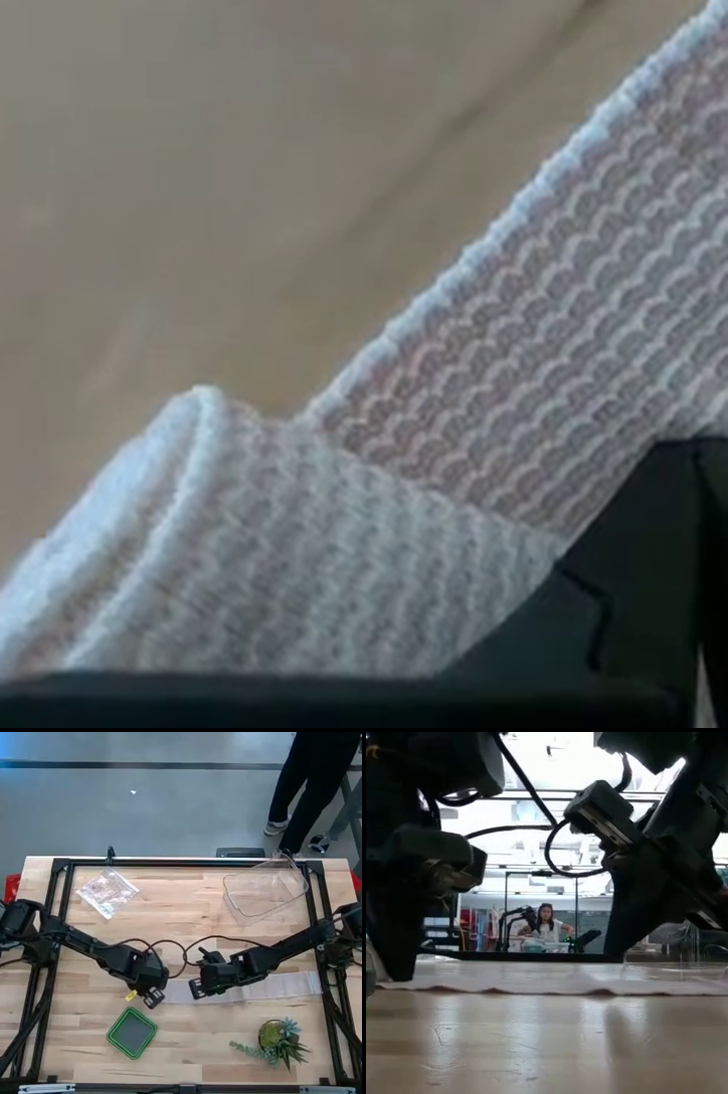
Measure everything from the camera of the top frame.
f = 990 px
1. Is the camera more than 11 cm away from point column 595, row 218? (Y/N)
N
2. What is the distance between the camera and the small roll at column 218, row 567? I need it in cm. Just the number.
8.6
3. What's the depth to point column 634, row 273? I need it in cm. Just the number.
8.4
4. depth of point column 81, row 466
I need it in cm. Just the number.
9.7
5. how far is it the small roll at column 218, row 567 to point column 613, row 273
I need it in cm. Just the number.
4.1
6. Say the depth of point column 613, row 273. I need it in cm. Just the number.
8.4
